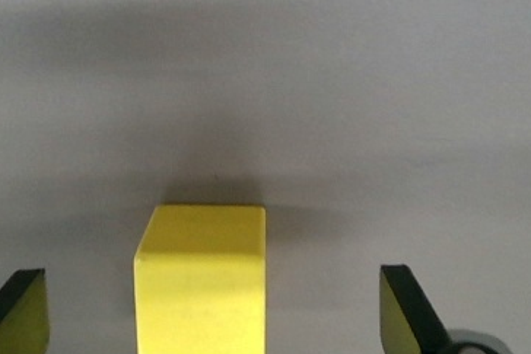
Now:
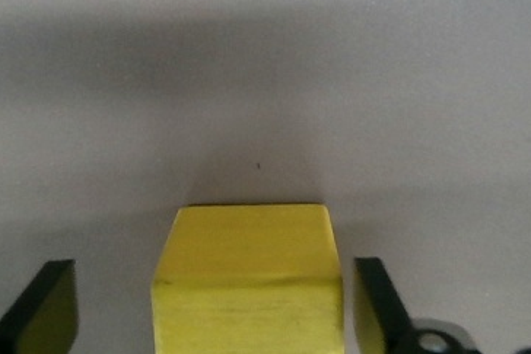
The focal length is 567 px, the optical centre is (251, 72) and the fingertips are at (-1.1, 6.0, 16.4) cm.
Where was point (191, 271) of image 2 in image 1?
[165, 252]
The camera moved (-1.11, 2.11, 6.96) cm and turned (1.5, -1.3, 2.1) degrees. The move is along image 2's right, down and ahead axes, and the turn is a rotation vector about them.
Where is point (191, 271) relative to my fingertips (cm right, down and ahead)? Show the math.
Match in image 1: (165, 252)
Lens distortion: small
With the camera's turn undone = (165, 252) rotated by (-1.5, 1.3, -2.1) degrees = (184, 271)
Disparity in x = 184 - 191 = -7 px, too small to triangulate
Depth ~ 14.4 cm
Right of the camera = (x - centre x) * depth / focal length = (191 - 251) * 14.4 / 567 = -1.5 cm
Down from the camera = (y - centre y) * depth / focal length = (271 - 72) * 14.4 / 567 = 5.1 cm
From the fingertips = (right, down, depth) - fingertips = (-1.5, 5.1, 14.4) - (-1.1, 6.0, 16.4) = (-0.4, -0.9, -2.0) cm
Between the fingers? maybe
